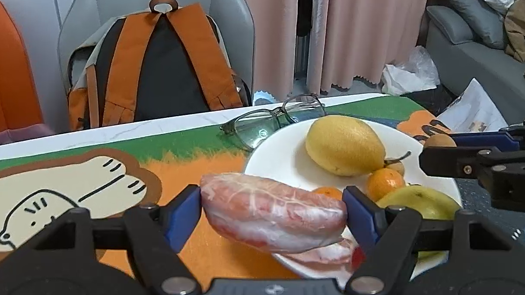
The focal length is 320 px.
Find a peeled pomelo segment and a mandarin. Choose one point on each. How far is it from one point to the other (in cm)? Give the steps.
Peeled pomelo segment: at (272, 218), depth ≈ 12.8 cm
Mandarin: at (385, 184), depth ≈ 27.8 cm
Gap across the image ≈ 10.5 cm
Depth gap = 27.8 − 12.8 = 15.0 cm
Total distance = √(gap across the image² + depth gap²) = √(10.5² + 15.0²) = 18.3 cm
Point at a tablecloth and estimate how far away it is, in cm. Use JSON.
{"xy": [61, 195], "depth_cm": 29.0}
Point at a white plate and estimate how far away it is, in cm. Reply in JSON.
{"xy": [277, 160], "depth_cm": 31.4}
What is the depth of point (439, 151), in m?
0.173
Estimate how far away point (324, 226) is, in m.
0.126
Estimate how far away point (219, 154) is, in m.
0.361
